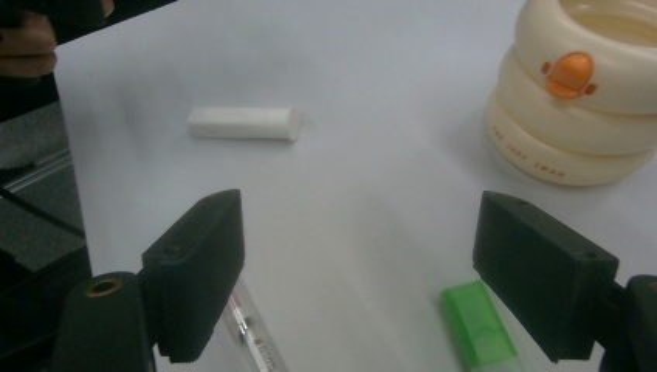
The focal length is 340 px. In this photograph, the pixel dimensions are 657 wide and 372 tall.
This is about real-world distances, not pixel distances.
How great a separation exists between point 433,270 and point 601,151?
11.5cm

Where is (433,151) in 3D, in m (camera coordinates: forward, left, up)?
(0.251, -0.078, 0.026)

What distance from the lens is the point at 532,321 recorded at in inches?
2.99

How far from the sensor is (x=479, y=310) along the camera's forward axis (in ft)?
0.576

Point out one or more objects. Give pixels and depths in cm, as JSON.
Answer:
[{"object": "green-capped marker", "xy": [476, 324], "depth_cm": 17.2}]

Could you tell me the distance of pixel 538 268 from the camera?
74mm

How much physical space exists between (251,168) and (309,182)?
0.160 ft

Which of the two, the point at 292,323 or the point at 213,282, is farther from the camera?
the point at 292,323

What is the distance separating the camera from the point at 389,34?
329mm

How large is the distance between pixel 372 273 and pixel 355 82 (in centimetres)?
17.2

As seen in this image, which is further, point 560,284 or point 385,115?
point 385,115

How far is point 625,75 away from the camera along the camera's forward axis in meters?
0.149

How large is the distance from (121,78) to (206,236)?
350mm

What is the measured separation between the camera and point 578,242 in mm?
70

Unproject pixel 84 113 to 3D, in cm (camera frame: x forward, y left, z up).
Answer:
(32.2, 23.4, 6.9)

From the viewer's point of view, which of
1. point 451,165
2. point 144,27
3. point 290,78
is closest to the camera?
point 451,165

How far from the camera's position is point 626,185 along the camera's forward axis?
0.218m

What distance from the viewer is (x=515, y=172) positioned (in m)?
0.233
